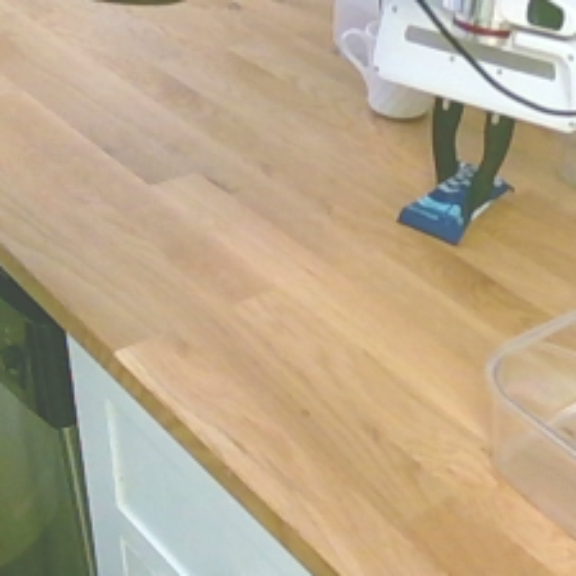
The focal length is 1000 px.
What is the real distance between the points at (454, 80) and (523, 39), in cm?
7.8
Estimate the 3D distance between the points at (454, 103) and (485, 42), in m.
0.063
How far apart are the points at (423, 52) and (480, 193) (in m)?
0.132
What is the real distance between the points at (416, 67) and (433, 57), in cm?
2.0
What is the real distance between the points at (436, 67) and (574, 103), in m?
0.129
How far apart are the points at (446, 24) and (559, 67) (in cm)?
10.6
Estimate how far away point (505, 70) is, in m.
0.827
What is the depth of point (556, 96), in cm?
81.4
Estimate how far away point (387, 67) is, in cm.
88.0
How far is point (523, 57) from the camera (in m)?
0.817
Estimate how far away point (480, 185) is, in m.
0.892
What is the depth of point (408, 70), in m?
0.871
